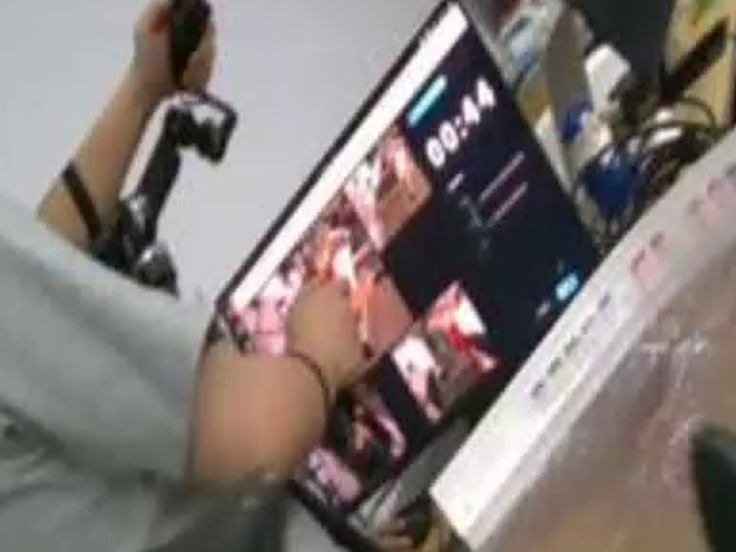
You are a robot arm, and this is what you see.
Which lies at the greater depth: the spot at pixel (62, 300) or the spot at pixel (209, 205)? The spot at pixel (209, 205).
Tell me the distance from the viewpoint to the spot at pixel (71, 270). About 753 mm.
Let me know whether the spot at pixel (649, 398) is farther from the camera than 700 mm. Reply YES or NO. NO.
For this image, is the spot at pixel (595, 188) less than 3000 mm away from the camera? Reply YES or NO. YES.
Tell me how far into the scene the spot at pixel (465, 212) sits, measured from the camera. About 1298 mm.
